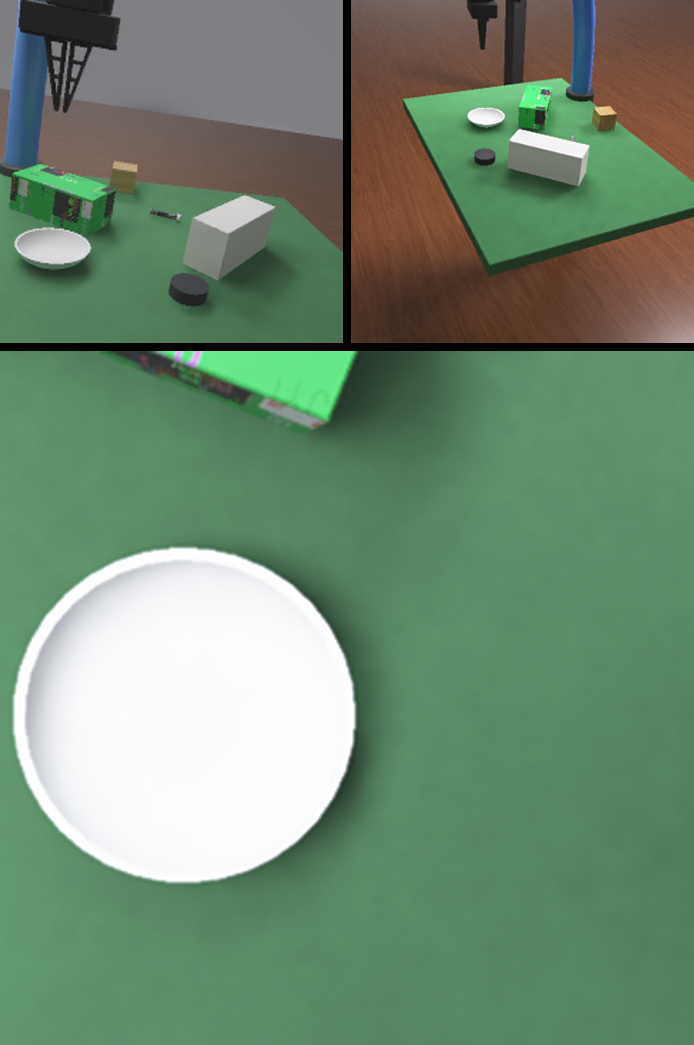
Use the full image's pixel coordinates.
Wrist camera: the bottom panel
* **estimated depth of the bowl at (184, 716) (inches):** 13
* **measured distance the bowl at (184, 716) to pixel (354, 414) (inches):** 4
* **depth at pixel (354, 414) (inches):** 13
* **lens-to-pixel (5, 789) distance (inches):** 13
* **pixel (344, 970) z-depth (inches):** 14
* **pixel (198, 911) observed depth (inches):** 14
